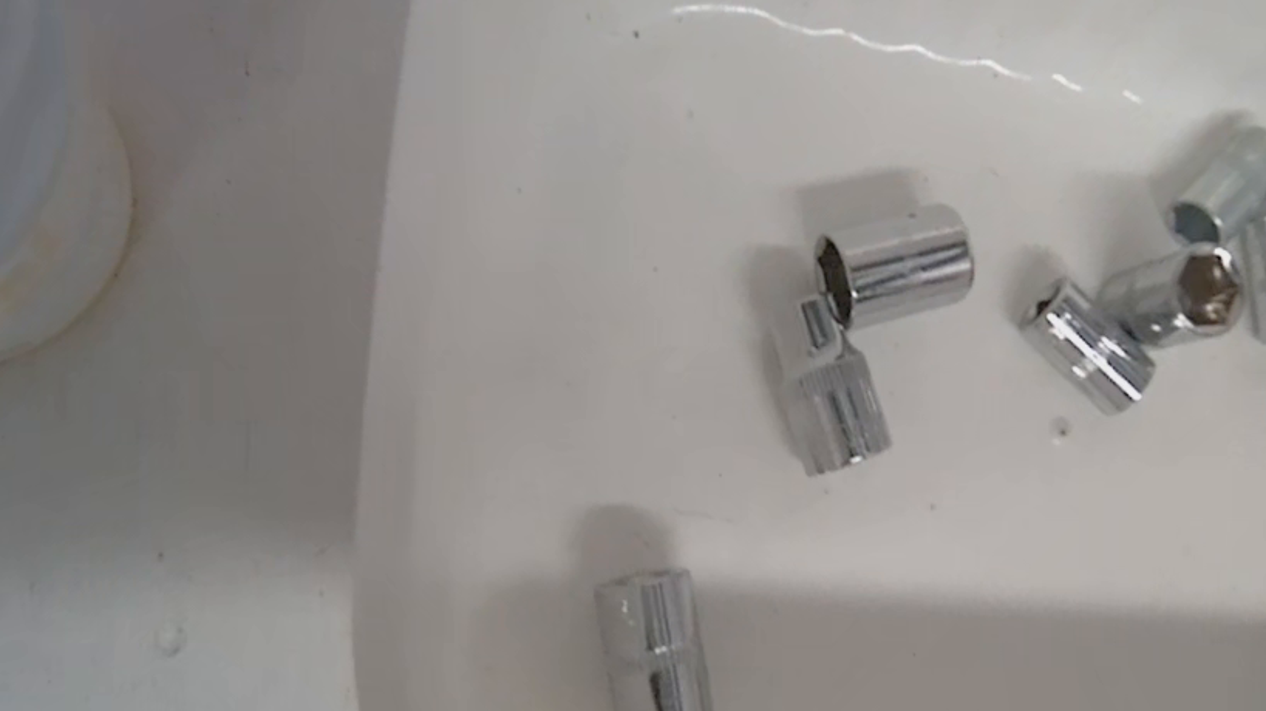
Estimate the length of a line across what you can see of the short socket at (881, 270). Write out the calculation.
True span ≈ 3.0 cm
Edges: (823, 289), (969, 244)
Span in the image = √((969 − 823)² + (289 − 244)²) = 153 px
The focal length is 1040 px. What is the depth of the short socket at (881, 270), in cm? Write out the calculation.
Distance from the camera = focal length × true span / span in the image = 1040 × 3.0 / 153 = 20.4 cm
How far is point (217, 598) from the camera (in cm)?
17.4
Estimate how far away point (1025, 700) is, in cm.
21.3
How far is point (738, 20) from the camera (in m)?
0.203
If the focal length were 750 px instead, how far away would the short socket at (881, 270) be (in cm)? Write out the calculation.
Distance from the camera = focal length × true span / span in the image = 750 × 3.0 / 153 = 14.7 cm
